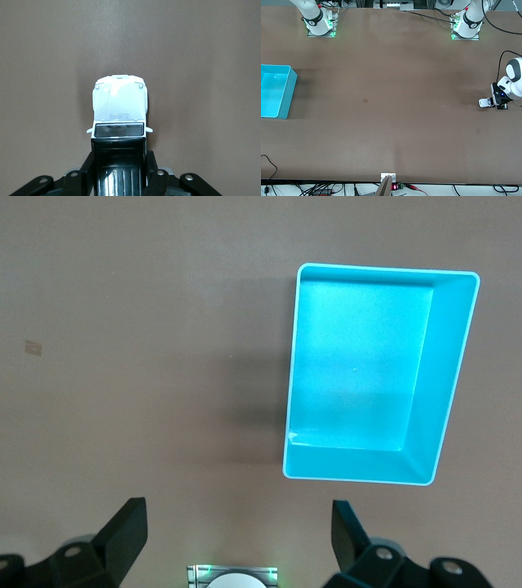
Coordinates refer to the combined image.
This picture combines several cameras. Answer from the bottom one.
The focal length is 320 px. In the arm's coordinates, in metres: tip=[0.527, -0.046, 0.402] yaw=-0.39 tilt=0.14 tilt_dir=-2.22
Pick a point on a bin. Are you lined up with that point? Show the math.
Bin: pixel (450, 384)
Going straight down, the gripper lands at: (262, 369)
Offset right in the image ≈ 0.275 m
Offset up in the image ≈ -0.007 m
Image right, in the arm's axes = (cos(yaw), sin(yaw)) = (cos(-0.39), sin(-0.39)) = (0.925, -0.380)
Image up, in the arm's axes = (-sin(yaw), cos(yaw)) = (0.380, 0.925)
Move = offset right * image right + offset up * image up = 0.275 * (0.925, -0.380) + (-0.007) * (0.380, 0.925) = (0.252, -0.111) m
New position = tip + move = (0.527, -0.046) + (0.252, -0.111) = (0.779, -0.157) m
Length of the move = sqrt(0.252^2 + (-0.111)^2) = 0.275 m
Lined up (within 0.02 m)? 0.275 >= 0.02, so no
